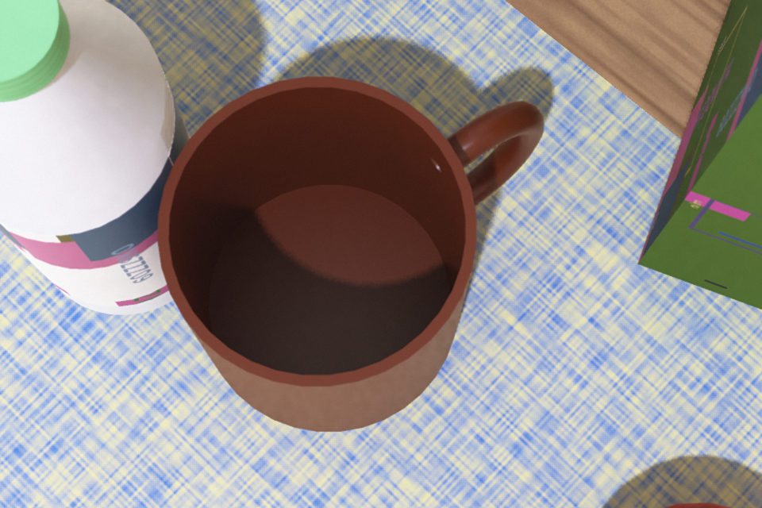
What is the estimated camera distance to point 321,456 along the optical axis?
512 millimetres

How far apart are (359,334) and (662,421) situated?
0.103 metres

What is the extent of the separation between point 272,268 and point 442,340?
96 millimetres

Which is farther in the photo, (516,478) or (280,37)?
(280,37)

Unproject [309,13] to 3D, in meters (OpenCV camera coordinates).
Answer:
(-0.025, -0.083, 0.546)

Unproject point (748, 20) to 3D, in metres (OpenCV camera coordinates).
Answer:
(0.105, -0.067, 0.453)

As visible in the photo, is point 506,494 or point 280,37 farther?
point 280,37

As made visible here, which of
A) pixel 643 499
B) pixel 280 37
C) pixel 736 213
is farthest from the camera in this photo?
pixel 280 37

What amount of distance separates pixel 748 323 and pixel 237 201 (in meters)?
0.172

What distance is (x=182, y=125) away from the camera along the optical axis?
0.440 metres

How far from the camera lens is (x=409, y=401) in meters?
0.508

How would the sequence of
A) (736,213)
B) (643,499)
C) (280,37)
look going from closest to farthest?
(736,213) < (643,499) < (280,37)

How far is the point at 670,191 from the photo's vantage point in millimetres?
502

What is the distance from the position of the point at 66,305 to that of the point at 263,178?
82 millimetres

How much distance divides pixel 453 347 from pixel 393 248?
0.038 metres

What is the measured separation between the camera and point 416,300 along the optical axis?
52.0cm

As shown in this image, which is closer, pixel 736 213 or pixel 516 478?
pixel 736 213

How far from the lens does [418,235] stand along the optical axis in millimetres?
524

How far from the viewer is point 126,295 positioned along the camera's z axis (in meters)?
0.494

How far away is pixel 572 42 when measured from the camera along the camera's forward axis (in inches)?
21.40

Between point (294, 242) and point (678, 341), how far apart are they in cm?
13.0

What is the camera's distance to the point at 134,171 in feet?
1.303

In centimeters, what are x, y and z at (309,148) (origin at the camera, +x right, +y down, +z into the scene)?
(-2.2, -3.2, 48.7)
